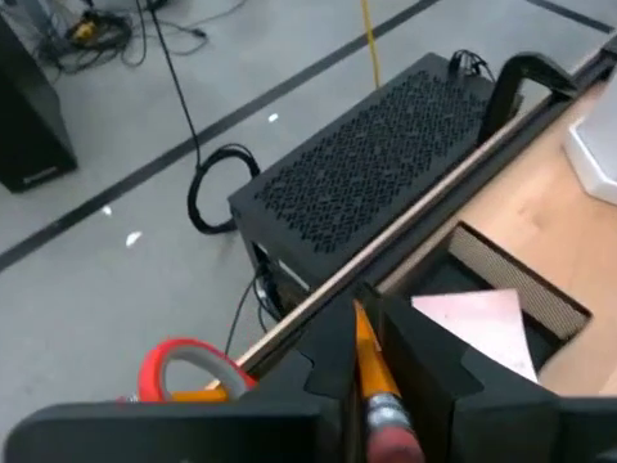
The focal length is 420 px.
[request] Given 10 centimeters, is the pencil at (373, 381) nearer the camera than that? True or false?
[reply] true
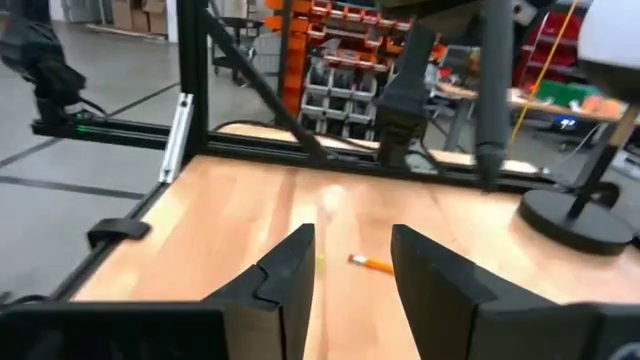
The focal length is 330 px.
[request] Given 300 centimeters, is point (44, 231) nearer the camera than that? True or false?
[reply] true
